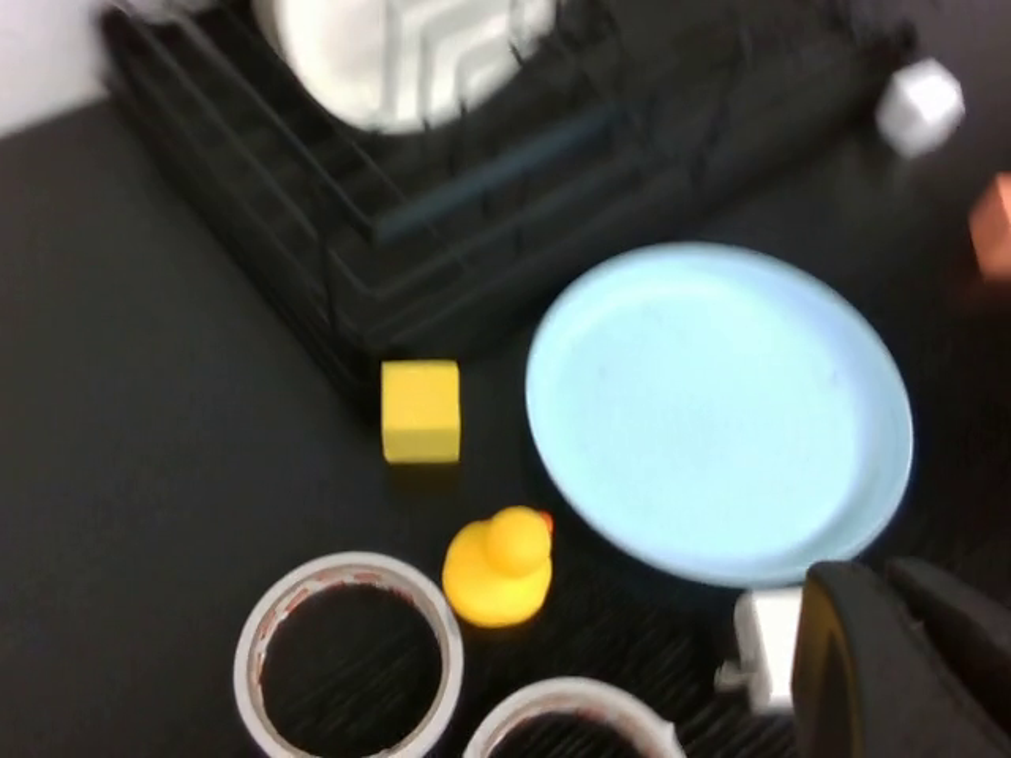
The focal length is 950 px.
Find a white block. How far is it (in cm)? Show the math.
Position in the image: (921, 109)
Opposite edges: (891, 80), (947, 136)
Size in the image = √((947 - 891)² + (136 - 80)²) = 79 px
Physical size ≈ 5.2 cm
Distance from the camera = focal length · physical size / size in the image = 950 · 5.2 / 79 = 62.5 cm
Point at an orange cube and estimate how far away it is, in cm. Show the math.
Position in the image: (991, 213)
Opposite edges: (990, 187), (990, 277)
Size in the image = 277 - 187 = 90 px
Physical size ≈ 5.3 cm
Distance from the camera = focal length · physical size / size in the image = 950 · 5.3 / 90 = 55.9 cm
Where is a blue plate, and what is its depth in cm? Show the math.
Position in the image: (721, 419)
Opposite edges: (531, 352), (908, 477)
Size in the image = √((908 - 531)² + (477 - 352)²) = 397 px
Physical size ≈ 19.3 cm
Distance from the camera = focal length · physical size / size in the image = 950 · 19.3 / 397 = 46.2 cm
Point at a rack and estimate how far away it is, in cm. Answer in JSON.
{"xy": [390, 245], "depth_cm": 53.3}
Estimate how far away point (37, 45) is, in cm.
57.8
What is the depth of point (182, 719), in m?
0.405
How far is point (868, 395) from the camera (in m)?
0.493
